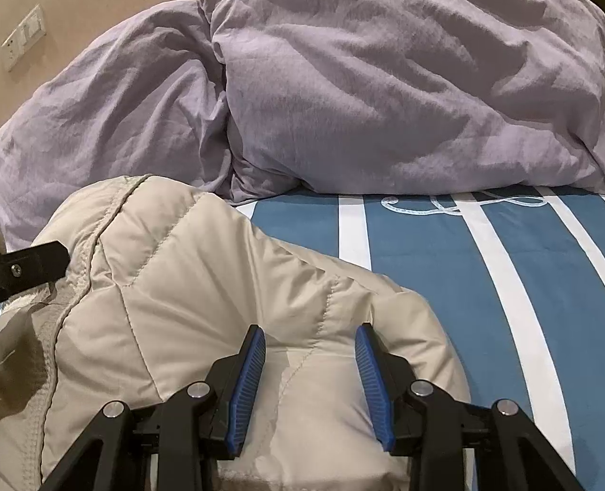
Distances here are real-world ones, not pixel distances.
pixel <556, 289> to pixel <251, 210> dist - 0.34 meters
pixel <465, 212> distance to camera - 0.28 meters
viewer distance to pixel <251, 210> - 0.36 meters
